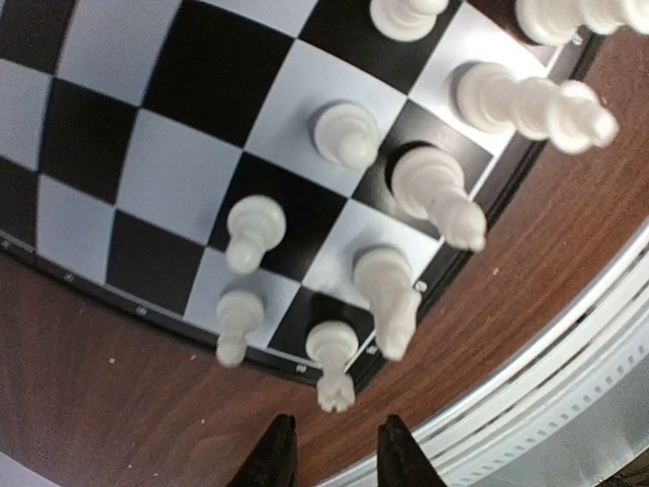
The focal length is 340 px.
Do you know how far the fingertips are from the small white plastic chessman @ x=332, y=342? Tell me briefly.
Something like 2.9 cm.
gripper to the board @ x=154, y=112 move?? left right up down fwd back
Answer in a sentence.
4.8 cm left, 8.9 cm up and 2.1 cm forward to get there.
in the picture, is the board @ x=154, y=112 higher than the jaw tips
Yes.
